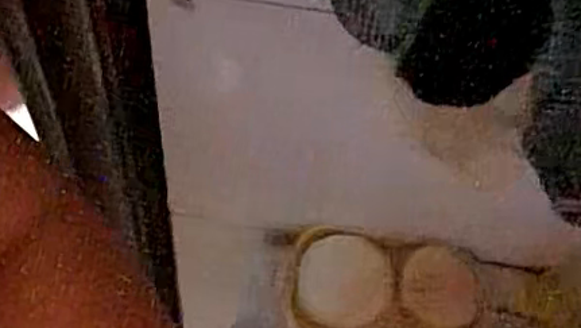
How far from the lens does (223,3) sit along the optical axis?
1.182ft

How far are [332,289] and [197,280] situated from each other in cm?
9.4

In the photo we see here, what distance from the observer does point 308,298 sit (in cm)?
52.4

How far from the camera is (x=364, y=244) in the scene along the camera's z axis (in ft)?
1.773

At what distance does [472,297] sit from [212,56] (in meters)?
0.247

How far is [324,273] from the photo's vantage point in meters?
0.525

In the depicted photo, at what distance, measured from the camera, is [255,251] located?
560 mm

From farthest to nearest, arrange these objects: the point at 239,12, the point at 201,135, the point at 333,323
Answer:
the point at 333,323
the point at 201,135
the point at 239,12

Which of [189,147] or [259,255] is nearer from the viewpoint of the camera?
[189,147]

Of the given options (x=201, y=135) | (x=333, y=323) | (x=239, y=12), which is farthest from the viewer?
(x=333, y=323)

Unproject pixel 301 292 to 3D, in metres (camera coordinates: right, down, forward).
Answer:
(0.007, 0.084, 0.524)

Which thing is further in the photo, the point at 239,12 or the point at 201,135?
the point at 201,135

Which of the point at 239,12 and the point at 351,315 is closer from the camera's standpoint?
the point at 239,12

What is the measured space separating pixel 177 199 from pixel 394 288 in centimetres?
15.6

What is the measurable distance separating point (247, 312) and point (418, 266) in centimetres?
11.8

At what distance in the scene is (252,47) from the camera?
39.2cm

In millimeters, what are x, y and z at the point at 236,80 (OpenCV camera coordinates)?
(-29, -45, 421)

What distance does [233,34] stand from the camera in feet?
1.259

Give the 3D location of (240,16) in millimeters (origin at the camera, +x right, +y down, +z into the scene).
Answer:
(-23, -69, 368)

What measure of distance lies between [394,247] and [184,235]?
0.146m

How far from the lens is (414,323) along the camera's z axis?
1.727ft

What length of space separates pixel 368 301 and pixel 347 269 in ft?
0.082

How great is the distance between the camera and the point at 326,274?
1.720ft
